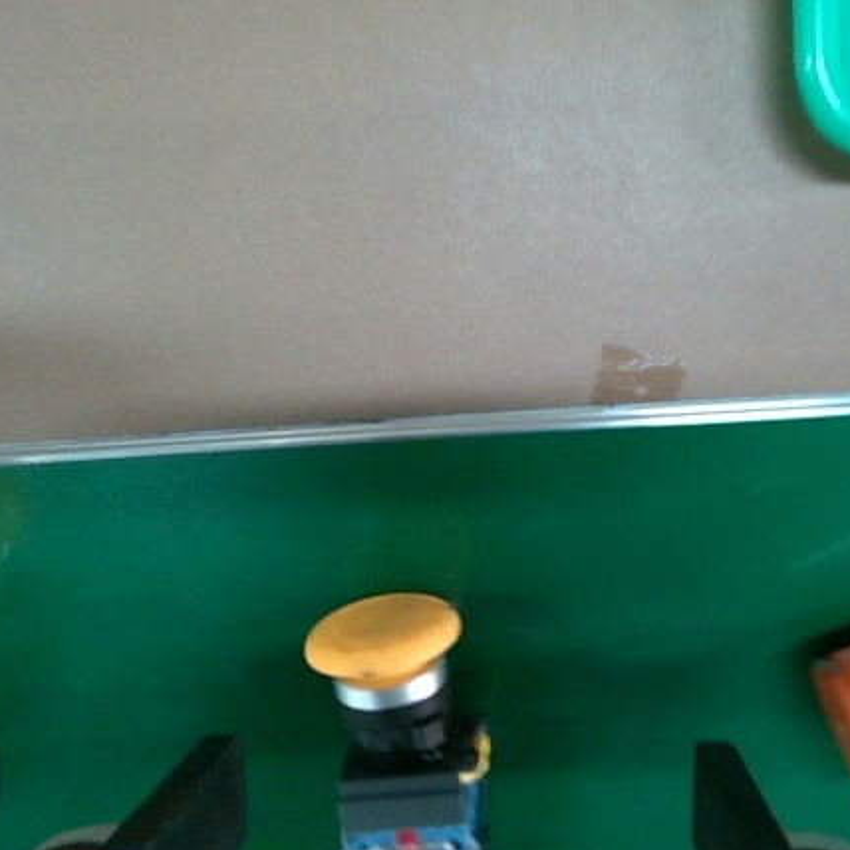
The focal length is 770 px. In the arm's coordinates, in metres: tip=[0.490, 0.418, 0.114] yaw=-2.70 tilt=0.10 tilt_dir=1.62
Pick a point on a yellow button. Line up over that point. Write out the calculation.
Yellow button: pixel (394, 737)
Spot straight below the gripper: (492, 664)
Offset right in the picture ~ -0.023 m
Offset up in the picture ~ -0.010 m
Picture right, in the arm's axes = (cos(yaw), sin(yaw)) = (cos(-2.70), sin(-2.70)) = (-0.904, -0.427)
Picture up, in the arm's axes = (-sin(yaw), cos(yaw)) = (0.427, -0.904)
Move = offset right * picture right + offset up * picture up = -0.023 * (-0.904, -0.427) + (-0.010) * (0.427, -0.904) = (0.017, 0.019) m
New position = tip + move = (0.490, 0.418) + (0.017, 0.019) = (0.507, 0.437) m
Distance to move = sqrt(0.017**2 + 0.019**2) = 0.025 m
Lined up before moving (within 0.02 m)? 0.025 >= 0.02, so no
